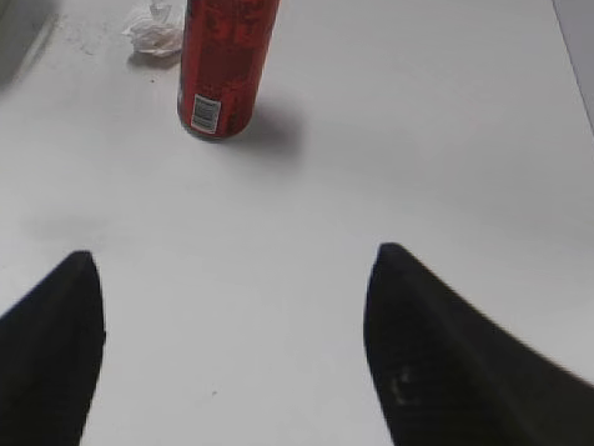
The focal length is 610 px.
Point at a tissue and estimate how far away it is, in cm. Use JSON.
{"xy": [155, 21], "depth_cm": 45.9}
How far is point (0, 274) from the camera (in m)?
0.361
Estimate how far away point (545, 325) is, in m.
0.396
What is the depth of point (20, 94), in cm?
44.2
